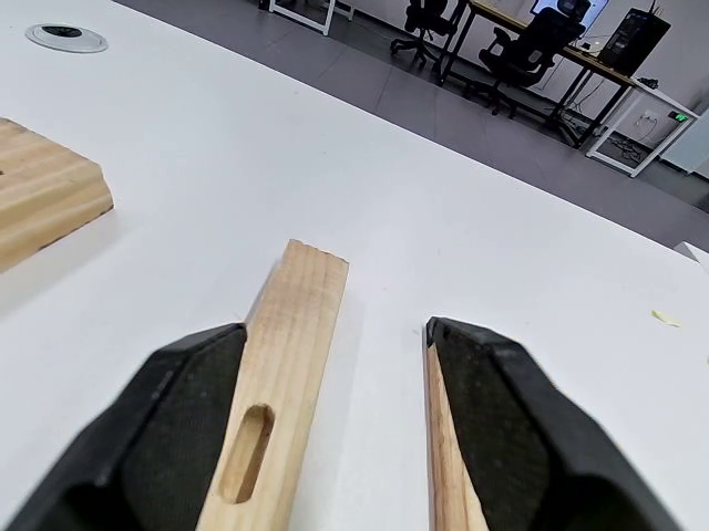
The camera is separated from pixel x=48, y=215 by 5.8 inches.
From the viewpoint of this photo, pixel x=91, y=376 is 4.9 inches away.
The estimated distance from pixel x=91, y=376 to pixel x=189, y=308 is 1.7 inches.
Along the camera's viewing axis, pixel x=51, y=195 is 5.7 inches out.
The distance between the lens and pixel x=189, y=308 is 6.1 inches.
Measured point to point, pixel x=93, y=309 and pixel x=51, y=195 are 2.1 inches apart.
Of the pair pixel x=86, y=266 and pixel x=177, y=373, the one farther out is pixel x=86, y=266.
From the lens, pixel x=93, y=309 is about 5.6 inches away.
